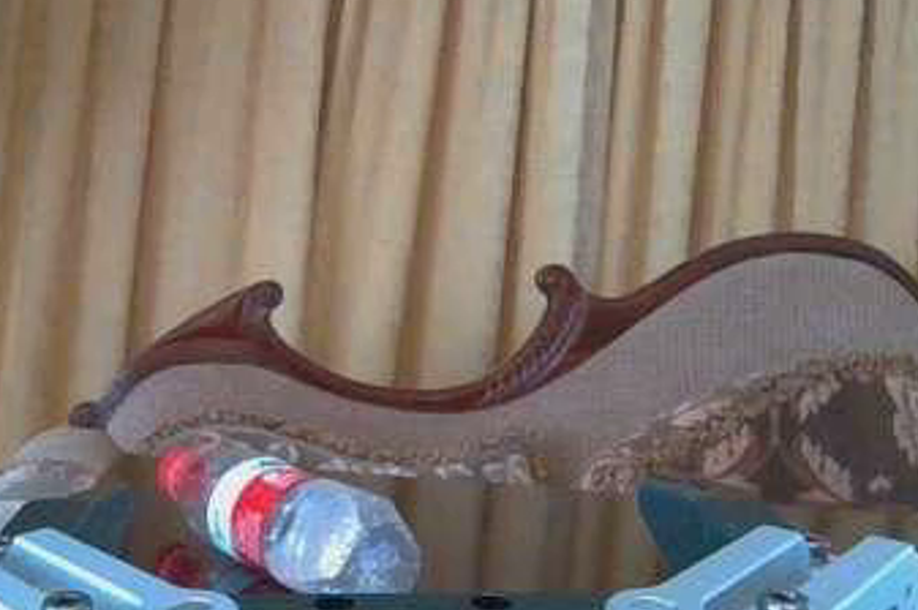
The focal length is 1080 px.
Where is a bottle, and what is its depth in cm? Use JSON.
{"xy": [325, 537], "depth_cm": 55.3}
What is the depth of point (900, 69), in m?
2.661
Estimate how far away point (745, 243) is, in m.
2.094
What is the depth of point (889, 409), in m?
1.820
